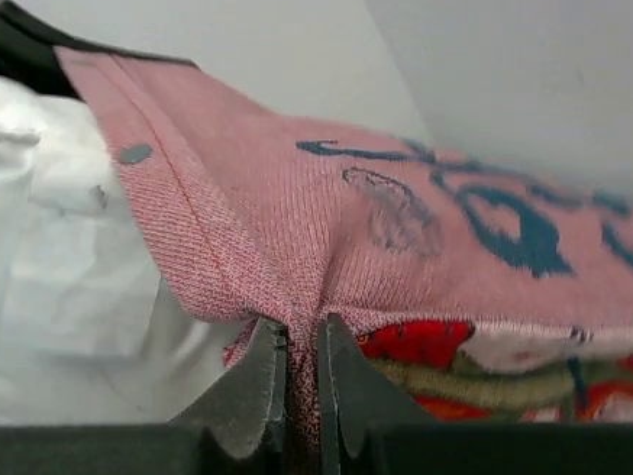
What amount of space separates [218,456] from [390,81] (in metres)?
1.078

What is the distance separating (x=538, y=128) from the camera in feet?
2.843

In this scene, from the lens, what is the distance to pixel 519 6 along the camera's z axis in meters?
0.725

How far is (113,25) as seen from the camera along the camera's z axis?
0.786 m

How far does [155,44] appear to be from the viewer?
2.702 feet

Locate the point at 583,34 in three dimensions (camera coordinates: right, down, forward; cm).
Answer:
(32.0, -24.5, 68.1)

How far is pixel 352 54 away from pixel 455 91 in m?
0.193

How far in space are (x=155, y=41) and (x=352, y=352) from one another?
0.811 meters

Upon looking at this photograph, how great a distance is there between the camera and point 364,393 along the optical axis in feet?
0.298

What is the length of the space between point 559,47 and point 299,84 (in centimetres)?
42.0

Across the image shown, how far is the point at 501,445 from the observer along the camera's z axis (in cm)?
3.4

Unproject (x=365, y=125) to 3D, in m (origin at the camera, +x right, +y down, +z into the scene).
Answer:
(0.092, -0.210, 1.066)

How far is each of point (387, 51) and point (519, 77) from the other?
291 mm

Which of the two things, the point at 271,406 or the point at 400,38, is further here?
the point at 400,38

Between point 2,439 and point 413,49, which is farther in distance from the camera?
point 413,49

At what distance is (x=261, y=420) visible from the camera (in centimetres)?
7.9

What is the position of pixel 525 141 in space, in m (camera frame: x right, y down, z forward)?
(0.335, -0.155, 0.914)

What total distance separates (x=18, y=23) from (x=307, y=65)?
686mm

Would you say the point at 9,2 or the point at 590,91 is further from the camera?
the point at 590,91

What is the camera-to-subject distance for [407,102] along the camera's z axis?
1.100 meters

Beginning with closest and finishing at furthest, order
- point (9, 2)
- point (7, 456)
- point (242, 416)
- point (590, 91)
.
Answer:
point (7, 456), point (242, 416), point (9, 2), point (590, 91)

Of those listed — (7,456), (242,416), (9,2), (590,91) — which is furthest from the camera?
(590,91)

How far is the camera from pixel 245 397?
0.292 feet
